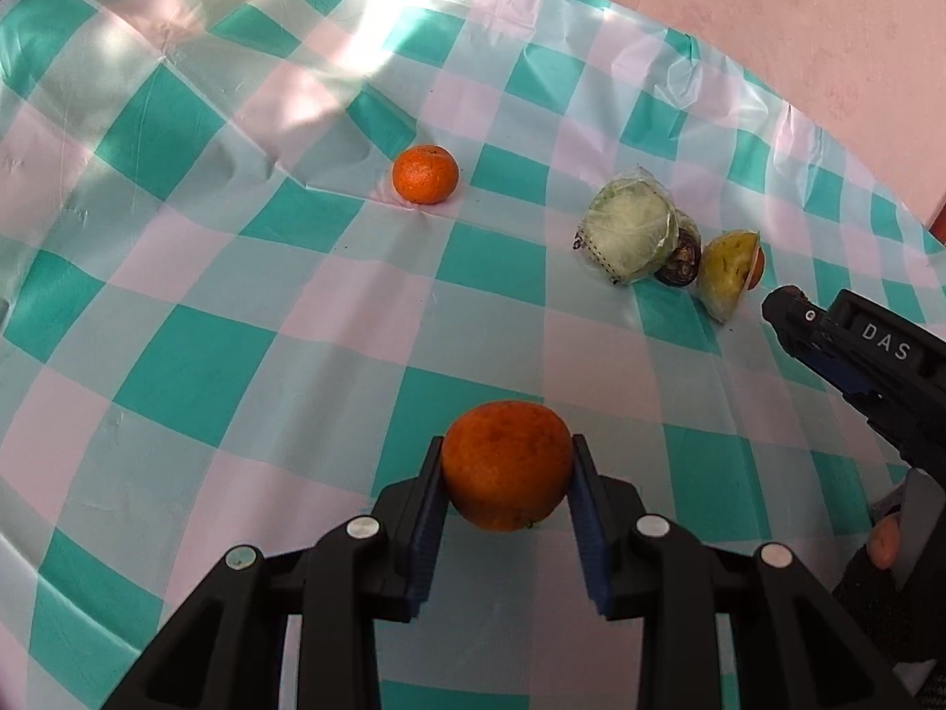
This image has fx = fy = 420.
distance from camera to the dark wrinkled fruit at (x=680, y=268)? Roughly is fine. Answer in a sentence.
From the lens, the dark wrinkled fruit at (x=680, y=268) is about 25 centimeters away.
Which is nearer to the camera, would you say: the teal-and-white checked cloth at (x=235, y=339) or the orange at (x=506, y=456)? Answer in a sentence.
In the comparison between the teal-and-white checked cloth at (x=235, y=339) and the orange at (x=506, y=456), the closer to the camera is the orange.
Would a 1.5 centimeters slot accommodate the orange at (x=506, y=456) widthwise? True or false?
False.
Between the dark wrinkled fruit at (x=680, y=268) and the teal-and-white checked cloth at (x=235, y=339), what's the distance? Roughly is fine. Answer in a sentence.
The actual distance between the dark wrinkled fruit at (x=680, y=268) and the teal-and-white checked cloth at (x=235, y=339) is close to 25 centimeters.
